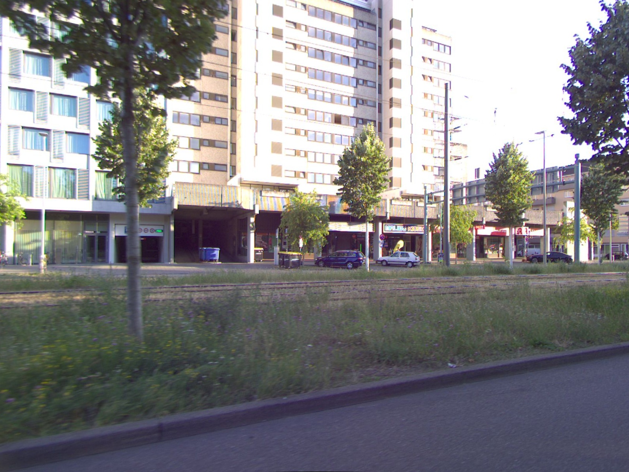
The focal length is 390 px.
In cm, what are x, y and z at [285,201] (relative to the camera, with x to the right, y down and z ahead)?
(-250, -279, 3324)

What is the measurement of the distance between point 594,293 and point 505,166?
1531 cm

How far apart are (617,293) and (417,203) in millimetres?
36791

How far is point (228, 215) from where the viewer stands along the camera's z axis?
4477 cm

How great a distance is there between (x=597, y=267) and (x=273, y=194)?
1012 inches

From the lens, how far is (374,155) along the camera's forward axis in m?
18.3

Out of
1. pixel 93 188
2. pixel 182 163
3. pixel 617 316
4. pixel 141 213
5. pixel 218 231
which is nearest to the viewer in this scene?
pixel 617 316

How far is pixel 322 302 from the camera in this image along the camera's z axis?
7.49m

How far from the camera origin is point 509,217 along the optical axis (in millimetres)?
21928

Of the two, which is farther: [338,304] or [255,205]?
[255,205]

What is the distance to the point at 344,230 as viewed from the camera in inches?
1897

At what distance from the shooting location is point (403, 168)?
5626 centimetres

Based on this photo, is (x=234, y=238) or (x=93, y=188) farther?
(x=234, y=238)

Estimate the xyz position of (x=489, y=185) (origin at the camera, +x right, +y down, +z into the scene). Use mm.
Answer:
(10064, -2751, 22078)

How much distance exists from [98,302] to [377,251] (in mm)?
38533

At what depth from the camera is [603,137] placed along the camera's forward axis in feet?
27.2

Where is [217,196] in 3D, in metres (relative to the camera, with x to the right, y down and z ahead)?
(-8.20, -3.24, 33.04)

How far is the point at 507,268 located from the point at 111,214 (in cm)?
3148

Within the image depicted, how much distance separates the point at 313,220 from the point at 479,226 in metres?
28.0

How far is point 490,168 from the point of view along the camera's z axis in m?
22.8

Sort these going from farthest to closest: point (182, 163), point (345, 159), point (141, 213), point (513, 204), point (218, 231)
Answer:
point (218, 231), point (182, 163), point (141, 213), point (513, 204), point (345, 159)

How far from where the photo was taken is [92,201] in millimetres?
31728

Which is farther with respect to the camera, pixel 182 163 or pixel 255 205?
pixel 182 163
